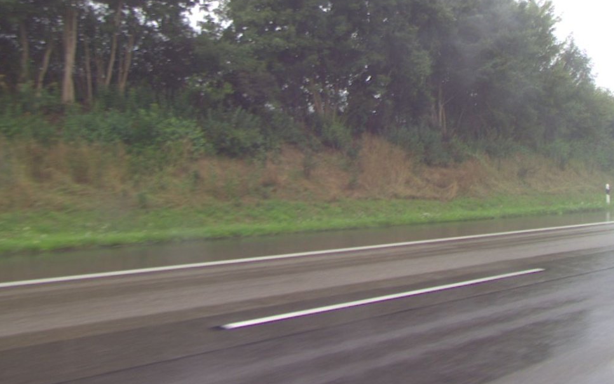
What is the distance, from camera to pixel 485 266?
10.0 m

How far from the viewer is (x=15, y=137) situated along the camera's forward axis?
56.0 ft

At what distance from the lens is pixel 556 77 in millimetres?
36215

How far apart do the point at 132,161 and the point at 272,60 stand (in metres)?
8.09

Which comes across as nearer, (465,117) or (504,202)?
(504,202)

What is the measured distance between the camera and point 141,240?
13991 mm

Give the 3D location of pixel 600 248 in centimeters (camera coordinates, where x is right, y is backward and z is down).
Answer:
(582, -1257, 107)

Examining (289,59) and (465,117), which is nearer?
(289,59)

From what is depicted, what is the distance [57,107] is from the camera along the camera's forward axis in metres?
20.1

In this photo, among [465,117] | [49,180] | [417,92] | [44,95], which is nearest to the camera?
[49,180]

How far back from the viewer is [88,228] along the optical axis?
14628 mm

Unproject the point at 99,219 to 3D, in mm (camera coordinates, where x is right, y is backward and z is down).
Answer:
(-5282, -16093, 663)

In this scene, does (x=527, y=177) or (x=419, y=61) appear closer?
(x=419, y=61)

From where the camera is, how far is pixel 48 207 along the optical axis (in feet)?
51.6

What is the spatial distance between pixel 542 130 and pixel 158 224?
1097 inches

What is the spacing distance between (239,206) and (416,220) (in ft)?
18.2

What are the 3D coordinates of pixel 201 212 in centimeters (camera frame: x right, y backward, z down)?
(-302, -1802, 57)

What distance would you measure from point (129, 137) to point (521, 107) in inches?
1045

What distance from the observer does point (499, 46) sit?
3232 cm

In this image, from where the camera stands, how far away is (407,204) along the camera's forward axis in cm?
2385

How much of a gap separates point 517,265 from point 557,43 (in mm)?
29730

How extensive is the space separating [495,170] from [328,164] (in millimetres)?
10305

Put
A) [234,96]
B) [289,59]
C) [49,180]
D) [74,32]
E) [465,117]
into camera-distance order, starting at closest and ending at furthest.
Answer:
[49,180] < [74,32] < [234,96] < [289,59] < [465,117]
